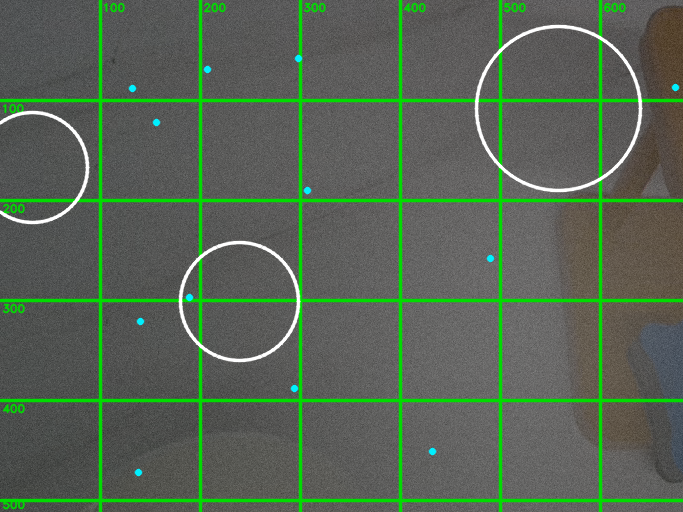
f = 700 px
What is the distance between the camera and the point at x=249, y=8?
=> 43.6 centimeters.
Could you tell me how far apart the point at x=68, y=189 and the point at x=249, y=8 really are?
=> 14.1 centimeters.
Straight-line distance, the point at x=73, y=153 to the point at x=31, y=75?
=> 5.1 centimeters.
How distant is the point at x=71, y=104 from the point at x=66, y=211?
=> 6.0 centimeters.
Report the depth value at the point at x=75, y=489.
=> 31.8 centimeters.
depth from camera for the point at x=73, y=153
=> 38.8 centimeters.
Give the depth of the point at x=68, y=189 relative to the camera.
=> 37.8 centimeters.
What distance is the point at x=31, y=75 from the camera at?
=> 40.7 centimeters.
